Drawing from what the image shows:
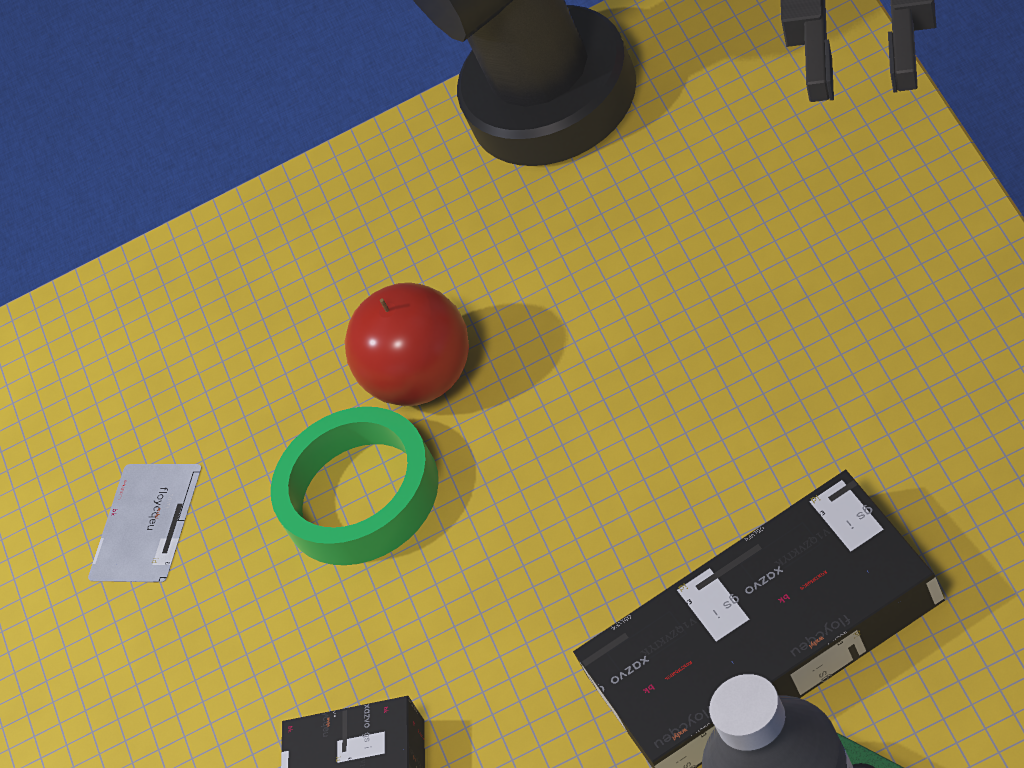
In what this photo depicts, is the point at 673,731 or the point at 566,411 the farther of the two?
the point at 566,411

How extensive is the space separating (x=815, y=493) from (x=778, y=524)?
2.8 centimetres

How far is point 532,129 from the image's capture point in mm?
2065

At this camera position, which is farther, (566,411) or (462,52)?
(462,52)

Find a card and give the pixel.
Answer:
(145,523)

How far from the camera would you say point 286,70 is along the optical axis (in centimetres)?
360.9

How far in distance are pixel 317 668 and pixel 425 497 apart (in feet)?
0.40

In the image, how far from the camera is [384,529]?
1.93m

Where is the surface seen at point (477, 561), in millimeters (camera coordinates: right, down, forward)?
(-20, 104, 1922)

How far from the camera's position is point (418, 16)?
3593 mm

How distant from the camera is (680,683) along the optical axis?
1791mm

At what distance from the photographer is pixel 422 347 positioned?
1956 mm

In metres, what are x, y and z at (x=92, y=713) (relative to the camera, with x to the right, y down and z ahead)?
(-0.249, 0.196, 1.946)

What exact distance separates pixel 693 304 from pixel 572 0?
62.60 inches

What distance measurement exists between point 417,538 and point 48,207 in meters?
1.74

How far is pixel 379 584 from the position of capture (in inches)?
76.17

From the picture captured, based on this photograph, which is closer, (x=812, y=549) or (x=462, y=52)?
(x=812, y=549)

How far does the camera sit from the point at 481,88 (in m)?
2.10
